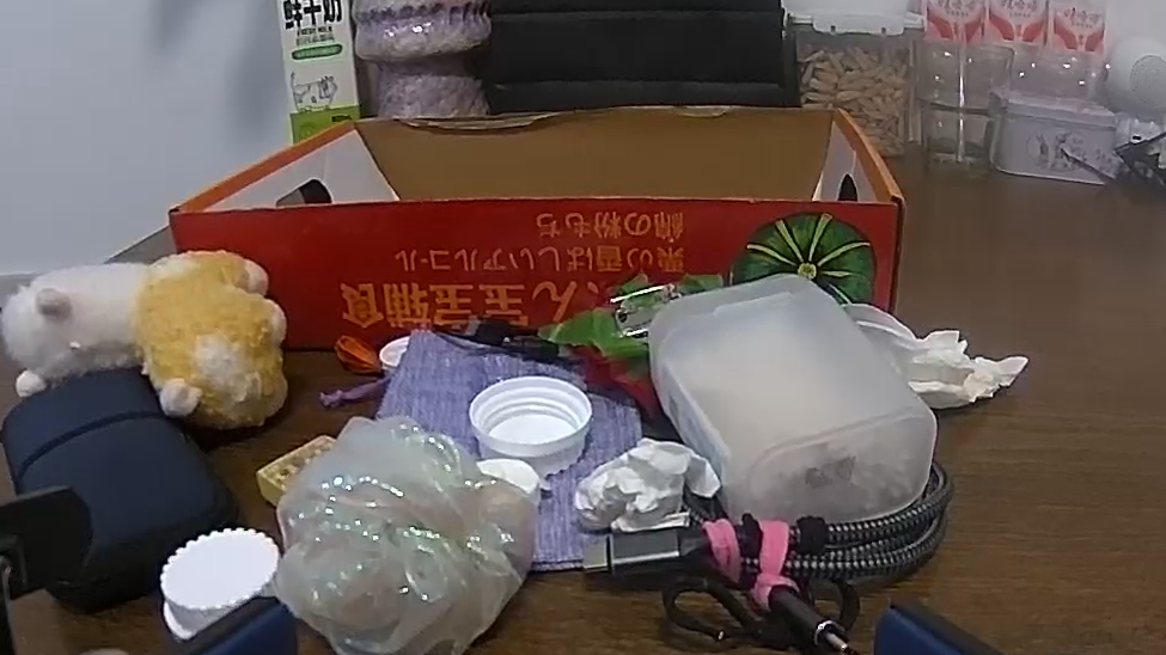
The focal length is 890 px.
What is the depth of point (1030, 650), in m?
0.21
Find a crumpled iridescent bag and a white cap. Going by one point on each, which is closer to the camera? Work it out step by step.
Crumpled iridescent bag: pixel (397, 550), depth: about 20.2 cm
White cap: pixel (218, 580), depth: about 23.2 cm
Comparison: 20.2 < 23.2
Answer: crumpled iridescent bag
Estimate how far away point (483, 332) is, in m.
0.34
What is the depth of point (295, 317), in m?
0.40
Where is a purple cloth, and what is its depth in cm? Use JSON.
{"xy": [457, 389], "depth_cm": 33.1}
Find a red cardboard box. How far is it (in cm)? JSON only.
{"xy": [541, 263], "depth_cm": 36.5}
